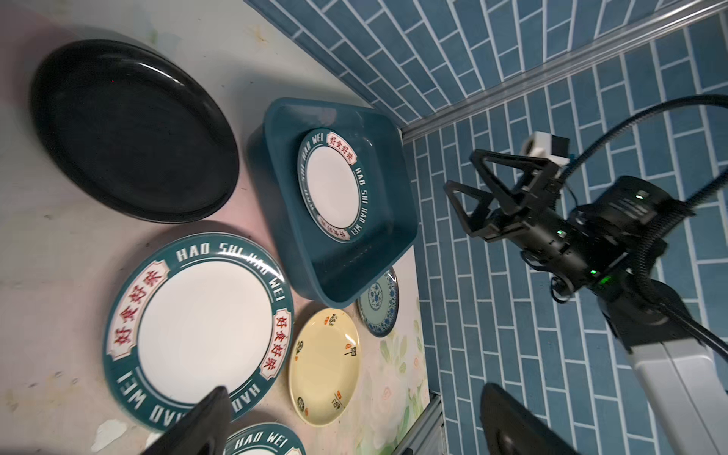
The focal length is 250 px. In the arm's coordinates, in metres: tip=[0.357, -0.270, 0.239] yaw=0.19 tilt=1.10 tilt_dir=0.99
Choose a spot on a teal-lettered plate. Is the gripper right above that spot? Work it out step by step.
Teal-lettered plate: at (264, 438)
Spot straight below the gripper: (146, 350)
Offset right in the image: about 0.122 m
Offset up in the image: about -0.101 m
Image right, in the arm's axes = (cos(yaw), sin(yaw)) = (cos(0.19), sin(0.19)) = (0.982, 0.189)
Image up, in the arm's axes = (-sin(yaw), cos(yaw)) = (-0.189, 0.982)
Move = offset right * image right + offset up * image up = 0.122 * (0.982, 0.189) + (-0.101) * (-0.189, 0.982) = (0.139, -0.076) m
New position = tip + move = (0.357, -0.270) + (0.139, -0.076) = (0.496, -0.346) m
Distance to move = sqrt(0.139^2 + (-0.076)^2) = 0.158 m
Lined up (within 0.02 m)? 0.158 >= 0.02, so no
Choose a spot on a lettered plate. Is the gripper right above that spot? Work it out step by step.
Lettered plate: at (332, 174)
Spot straight below the gripper: (146, 350)
Offset right in the image: about 0.209 m
Offset up in the image: about 0.236 m
Image right, in the arm's axes = (cos(yaw), sin(yaw)) = (cos(0.19), sin(0.19)) = (0.982, 0.189)
Image up, in the arm's axes = (-sin(yaw), cos(yaw)) = (-0.189, 0.982)
Move = offset right * image right + offset up * image up = 0.209 * (0.982, 0.189) + 0.236 * (-0.189, 0.982) = (0.161, 0.271) m
New position = tip + move = (0.357, -0.270) + (0.161, 0.271) = (0.518, 0.001) m
Distance to move = sqrt(0.161^2 + 0.271^2) = 0.315 m
Lined up (within 0.02 m)? 0.315 >= 0.02, so no
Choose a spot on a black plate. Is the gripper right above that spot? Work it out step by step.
Black plate: at (132, 128)
Spot straight below the gripper: (146, 350)
Offset right in the image: about -0.037 m
Offset up in the image: about 0.178 m
Image right, in the arm's axes = (cos(yaw), sin(yaw)) = (cos(0.19), sin(0.19)) = (0.982, 0.189)
Image up, in the arm's axes = (-sin(yaw), cos(yaw)) = (-0.189, 0.982)
Move = offset right * image right + offset up * image up = -0.037 * (0.982, 0.189) + 0.178 * (-0.189, 0.982) = (-0.070, 0.168) m
New position = tip + move = (0.357, -0.270) + (-0.070, 0.168) = (0.287, -0.102) m
Distance to move = sqrt((-0.070)^2 + 0.168^2) = 0.182 m
Lined up (within 0.02 m)? 0.182 >= 0.02, so no
